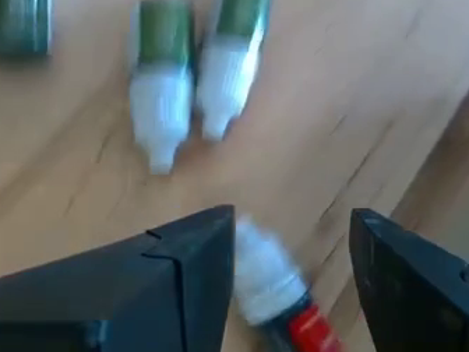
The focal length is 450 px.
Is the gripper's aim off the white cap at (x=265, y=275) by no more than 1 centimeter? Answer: no
